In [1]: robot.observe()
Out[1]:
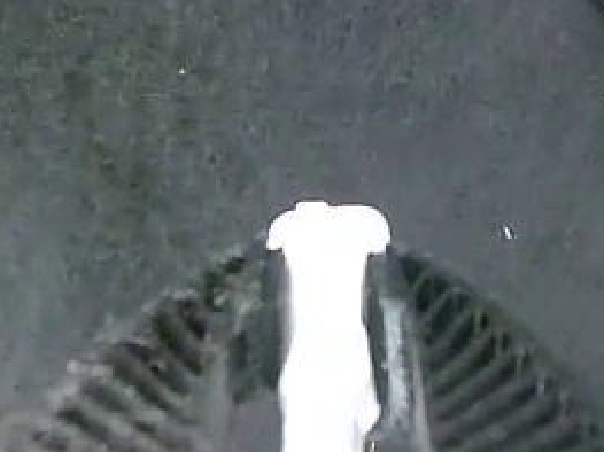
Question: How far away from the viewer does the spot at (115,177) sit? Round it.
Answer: 23 cm

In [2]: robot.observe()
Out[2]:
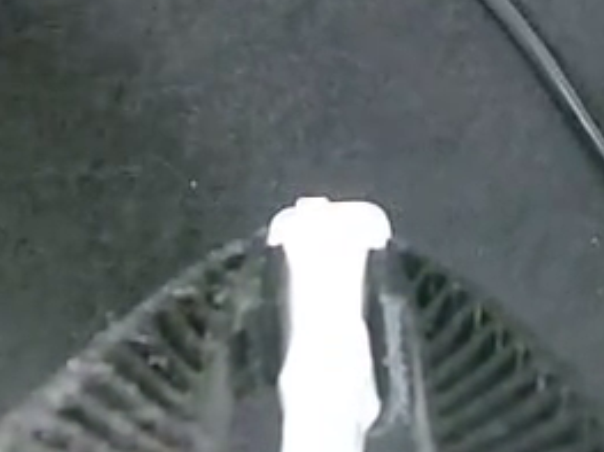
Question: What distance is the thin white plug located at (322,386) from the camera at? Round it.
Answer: 12 cm

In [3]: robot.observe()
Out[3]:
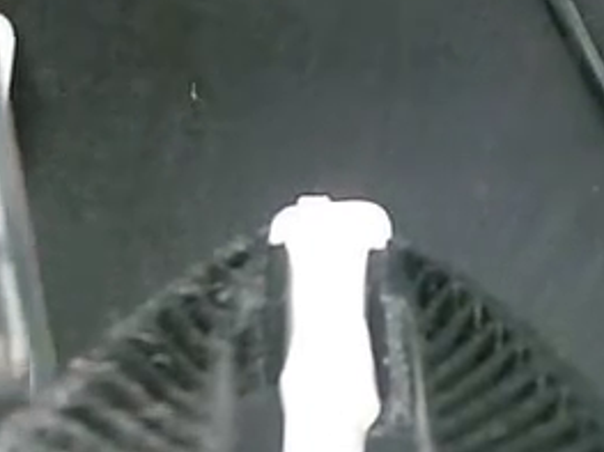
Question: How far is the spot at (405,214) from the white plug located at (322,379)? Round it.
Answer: 11 cm

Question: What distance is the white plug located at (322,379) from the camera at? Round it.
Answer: 12 cm

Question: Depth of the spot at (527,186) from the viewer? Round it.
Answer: 23 cm

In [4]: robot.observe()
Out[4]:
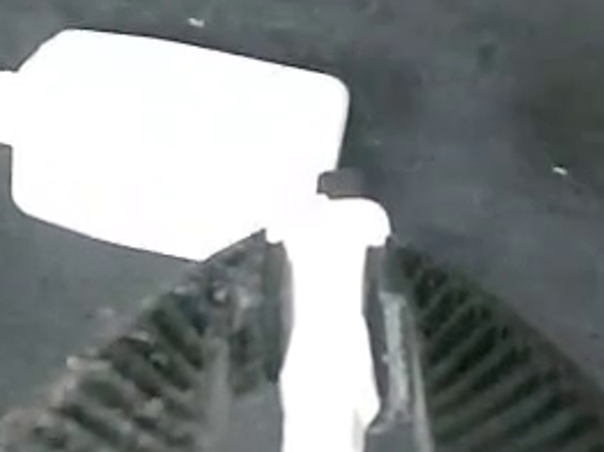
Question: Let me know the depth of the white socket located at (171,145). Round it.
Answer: 16 cm

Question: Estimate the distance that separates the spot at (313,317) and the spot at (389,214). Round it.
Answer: 6 cm

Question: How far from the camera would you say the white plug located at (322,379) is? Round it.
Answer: 13 cm

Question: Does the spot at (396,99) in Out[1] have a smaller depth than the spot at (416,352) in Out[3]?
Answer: No

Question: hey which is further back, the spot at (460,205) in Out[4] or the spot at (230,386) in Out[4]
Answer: The spot at (460,205) in Out[4]

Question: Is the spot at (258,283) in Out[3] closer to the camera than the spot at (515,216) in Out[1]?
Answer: Yes

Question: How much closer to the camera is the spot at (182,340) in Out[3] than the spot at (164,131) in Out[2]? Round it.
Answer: 11 cm

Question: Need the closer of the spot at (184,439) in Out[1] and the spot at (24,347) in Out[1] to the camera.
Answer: The spot at (184,439) in Out[1]

